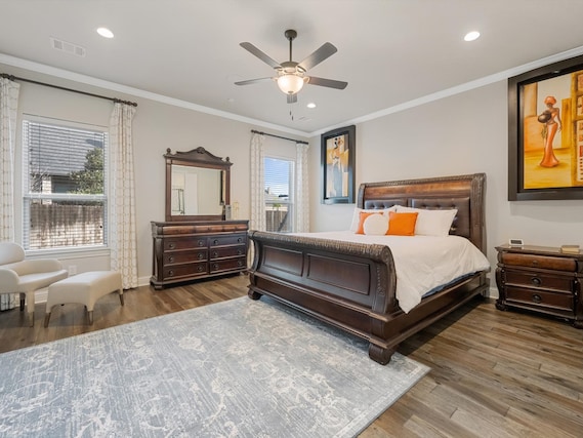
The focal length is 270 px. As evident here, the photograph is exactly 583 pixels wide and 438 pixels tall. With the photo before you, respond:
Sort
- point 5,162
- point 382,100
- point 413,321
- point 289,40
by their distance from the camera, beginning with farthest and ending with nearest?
point 382,100, point 5,162, point 289,40, point 413,321

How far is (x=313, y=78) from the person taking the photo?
2.81 metres

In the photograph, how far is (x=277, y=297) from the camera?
334 cm

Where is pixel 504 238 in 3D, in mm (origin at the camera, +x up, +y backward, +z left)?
(-260, -3563, -2868)

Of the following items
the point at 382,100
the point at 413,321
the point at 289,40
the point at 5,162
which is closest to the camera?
the point at 413,321

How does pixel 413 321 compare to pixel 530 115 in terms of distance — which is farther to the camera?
pixel 530 115

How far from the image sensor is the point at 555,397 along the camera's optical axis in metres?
1.73

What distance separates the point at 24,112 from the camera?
3.60 meters

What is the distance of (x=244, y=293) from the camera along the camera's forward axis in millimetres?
4025

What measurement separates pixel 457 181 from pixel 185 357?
4024 mm

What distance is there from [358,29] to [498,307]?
3556mm

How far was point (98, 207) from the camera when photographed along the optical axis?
4207 mm

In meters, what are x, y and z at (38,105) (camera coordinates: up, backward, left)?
(1.46, -3.68, 3.24)

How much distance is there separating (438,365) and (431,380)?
0.23 meters

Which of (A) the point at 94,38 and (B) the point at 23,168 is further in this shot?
(B) the point at 23,168

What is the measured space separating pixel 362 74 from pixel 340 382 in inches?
141

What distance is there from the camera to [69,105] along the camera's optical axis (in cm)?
387

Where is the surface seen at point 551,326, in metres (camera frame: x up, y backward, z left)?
(-1.13, -2.76, -2.74)

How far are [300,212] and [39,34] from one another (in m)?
4.76

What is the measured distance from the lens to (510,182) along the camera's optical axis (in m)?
3.45

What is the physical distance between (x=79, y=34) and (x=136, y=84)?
46.9 inches

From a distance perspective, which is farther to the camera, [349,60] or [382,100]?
[382,100]

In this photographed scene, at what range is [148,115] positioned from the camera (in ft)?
14.7
